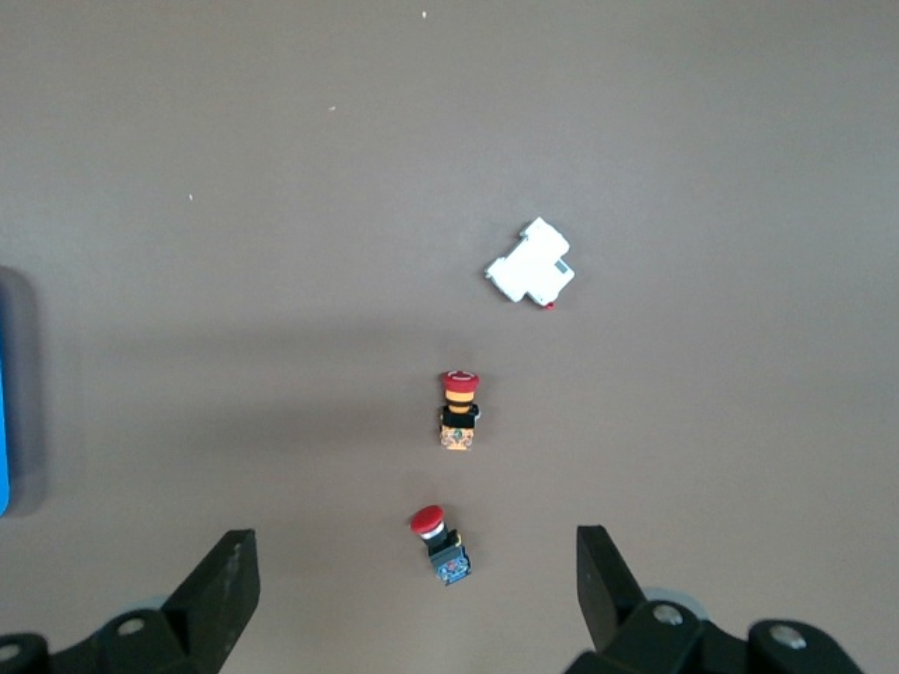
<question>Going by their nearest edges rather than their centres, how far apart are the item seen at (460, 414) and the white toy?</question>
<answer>roughly 8.5 cm</answer>
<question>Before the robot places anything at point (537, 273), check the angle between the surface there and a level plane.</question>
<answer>roughly 2°</answer>
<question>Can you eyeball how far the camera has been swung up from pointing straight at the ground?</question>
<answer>roughly 8°</answer>
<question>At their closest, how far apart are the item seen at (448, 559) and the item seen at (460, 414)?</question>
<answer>roughly 7.1 cm</answer>
